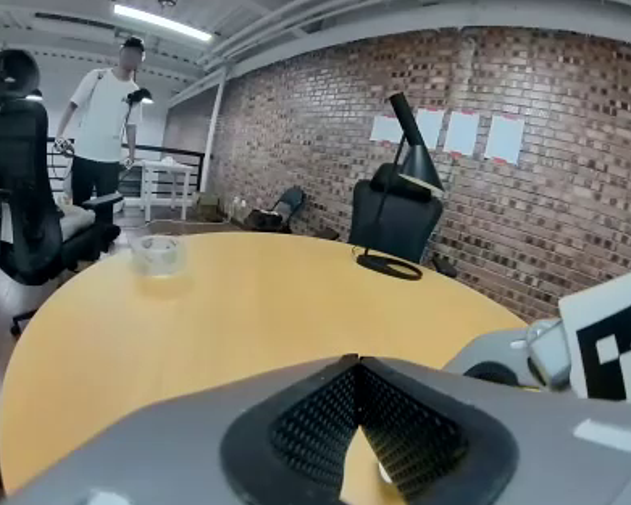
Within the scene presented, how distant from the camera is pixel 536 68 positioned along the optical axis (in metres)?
0.933

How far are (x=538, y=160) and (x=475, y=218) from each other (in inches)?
22.03

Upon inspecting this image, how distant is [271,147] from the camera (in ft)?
9.696

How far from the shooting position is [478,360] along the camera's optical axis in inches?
5.31

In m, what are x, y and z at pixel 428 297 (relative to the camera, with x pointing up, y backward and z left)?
(-0.119, -0.571, -0.284)

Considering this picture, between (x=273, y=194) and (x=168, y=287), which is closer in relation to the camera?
(x=168, y=287)

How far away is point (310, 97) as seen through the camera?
2.421 metres

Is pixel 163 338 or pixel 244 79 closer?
pixel 163 338

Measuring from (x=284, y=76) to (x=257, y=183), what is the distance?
1.444m

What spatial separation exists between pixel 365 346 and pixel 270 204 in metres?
2.865

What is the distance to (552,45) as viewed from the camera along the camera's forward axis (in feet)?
2.653

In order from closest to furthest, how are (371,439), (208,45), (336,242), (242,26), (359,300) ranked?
1. (371,439)
2. (359,300)
3. (336,242)
4. (242,26)
5. (208,45)

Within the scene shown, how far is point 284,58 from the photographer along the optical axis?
2707 mm

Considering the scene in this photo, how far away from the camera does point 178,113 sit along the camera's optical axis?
4.544 metres

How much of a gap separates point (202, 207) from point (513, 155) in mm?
4342

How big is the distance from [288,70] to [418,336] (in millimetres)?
3411

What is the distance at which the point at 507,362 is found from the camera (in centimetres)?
11.4

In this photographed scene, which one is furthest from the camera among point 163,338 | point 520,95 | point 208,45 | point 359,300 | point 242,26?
point 208,45

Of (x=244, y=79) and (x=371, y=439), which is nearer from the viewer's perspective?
(x=371, y=439)

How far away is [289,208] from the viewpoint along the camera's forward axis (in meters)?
2.520

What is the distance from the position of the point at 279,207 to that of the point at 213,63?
10.715 ft

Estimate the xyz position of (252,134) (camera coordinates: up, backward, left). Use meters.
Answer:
(1.663, -3.274, 0.936)

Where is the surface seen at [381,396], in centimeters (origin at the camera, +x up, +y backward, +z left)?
(-6.0, -9.0, -2.5)
